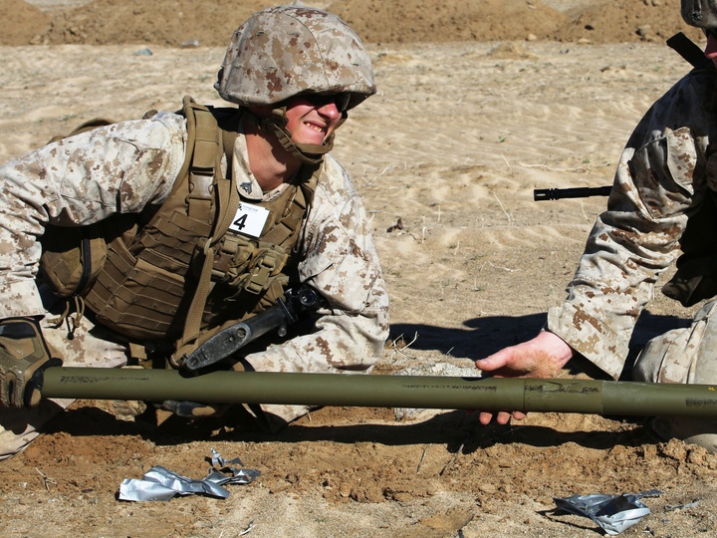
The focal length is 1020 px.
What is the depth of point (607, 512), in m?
3.105
